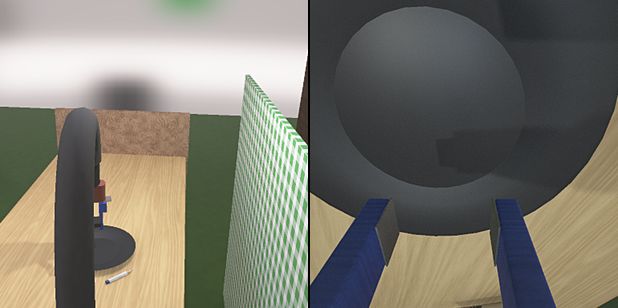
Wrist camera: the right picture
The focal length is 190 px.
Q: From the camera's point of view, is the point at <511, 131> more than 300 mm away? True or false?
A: False
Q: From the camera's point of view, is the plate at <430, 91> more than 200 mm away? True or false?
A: False
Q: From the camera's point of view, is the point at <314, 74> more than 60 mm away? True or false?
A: True
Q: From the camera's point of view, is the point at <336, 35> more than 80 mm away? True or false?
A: True
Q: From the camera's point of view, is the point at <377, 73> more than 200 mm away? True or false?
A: False
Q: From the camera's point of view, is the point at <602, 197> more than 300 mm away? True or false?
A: False
